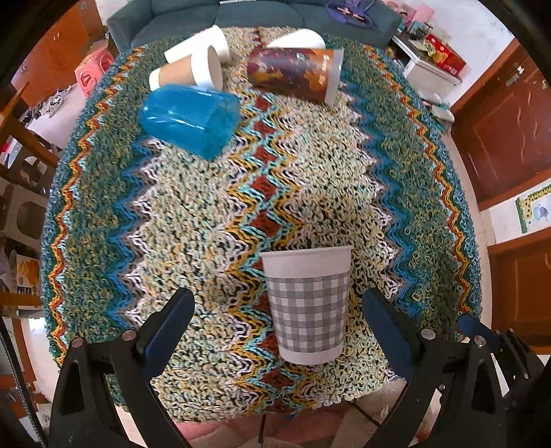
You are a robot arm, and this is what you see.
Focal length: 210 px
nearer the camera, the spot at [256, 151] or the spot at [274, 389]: spot at [274, 389]
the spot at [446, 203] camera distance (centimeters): 24.1
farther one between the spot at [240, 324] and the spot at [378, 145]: spot at [378, 145]
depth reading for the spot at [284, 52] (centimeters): 18.5
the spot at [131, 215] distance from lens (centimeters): 18.6
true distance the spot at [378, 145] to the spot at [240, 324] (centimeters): 27.0
